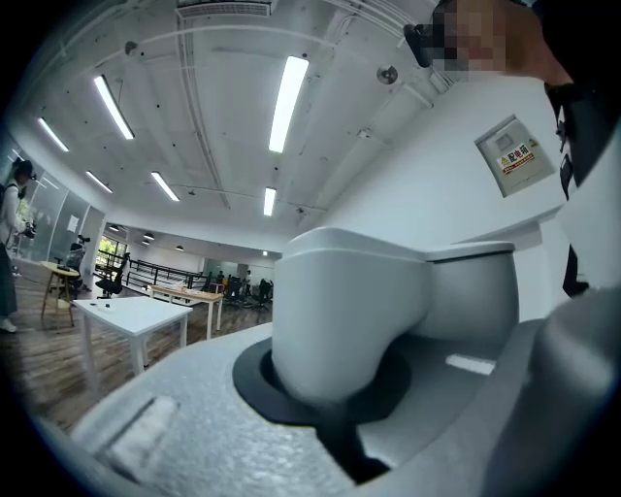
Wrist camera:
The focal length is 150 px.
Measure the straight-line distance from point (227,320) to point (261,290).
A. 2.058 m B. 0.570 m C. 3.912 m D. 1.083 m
A
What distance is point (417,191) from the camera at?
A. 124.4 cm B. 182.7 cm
A
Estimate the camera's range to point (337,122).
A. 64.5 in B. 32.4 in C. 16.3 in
A
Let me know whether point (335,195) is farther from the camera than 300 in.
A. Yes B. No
B
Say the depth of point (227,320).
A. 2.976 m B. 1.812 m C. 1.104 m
A
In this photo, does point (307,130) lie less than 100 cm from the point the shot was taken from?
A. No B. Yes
A
